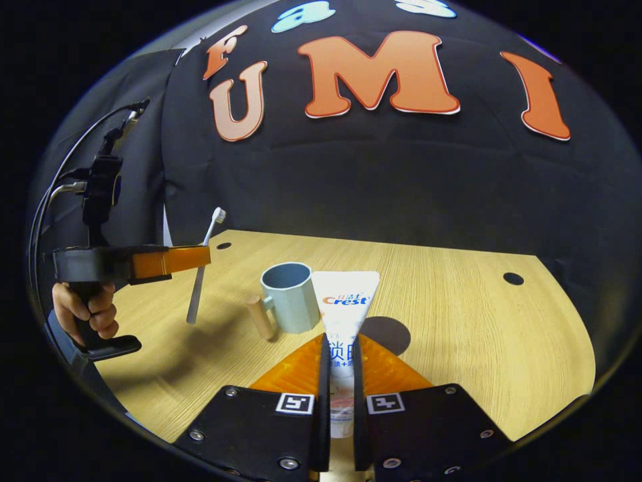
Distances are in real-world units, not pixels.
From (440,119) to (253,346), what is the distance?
2.113 ft

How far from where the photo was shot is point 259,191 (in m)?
0.749

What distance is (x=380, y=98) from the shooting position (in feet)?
1.286

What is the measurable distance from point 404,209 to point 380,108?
0.312 meters

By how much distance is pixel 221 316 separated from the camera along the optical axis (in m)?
0.387

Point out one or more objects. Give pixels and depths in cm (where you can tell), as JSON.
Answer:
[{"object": "wooden handle", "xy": [260, 316]}, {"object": "wooden desktop", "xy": [477, 335], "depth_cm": 24.0}, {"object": "white toothpaste tube", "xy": [344, 309], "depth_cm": 13.8}, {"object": "light blue cup", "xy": [289, 305], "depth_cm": 29.9}, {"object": "toothbrush", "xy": [196, 296]}]

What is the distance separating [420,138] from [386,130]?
8.4 cm

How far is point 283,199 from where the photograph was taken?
2.360 ft

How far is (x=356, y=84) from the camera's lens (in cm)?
38.9

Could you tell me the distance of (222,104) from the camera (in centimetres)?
59.2

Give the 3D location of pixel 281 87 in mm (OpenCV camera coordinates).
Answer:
(-129, -513, 474)

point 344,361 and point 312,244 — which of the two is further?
point 312,244

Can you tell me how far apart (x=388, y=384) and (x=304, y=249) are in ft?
1.951

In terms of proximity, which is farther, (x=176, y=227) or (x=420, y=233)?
(x=176, y=227)

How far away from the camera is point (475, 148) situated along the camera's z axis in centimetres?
36.2

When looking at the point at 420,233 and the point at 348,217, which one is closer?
the point at 420,233

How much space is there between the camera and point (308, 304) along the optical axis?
31.4cm

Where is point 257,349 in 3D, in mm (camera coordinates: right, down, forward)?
(-107, 198, 300)
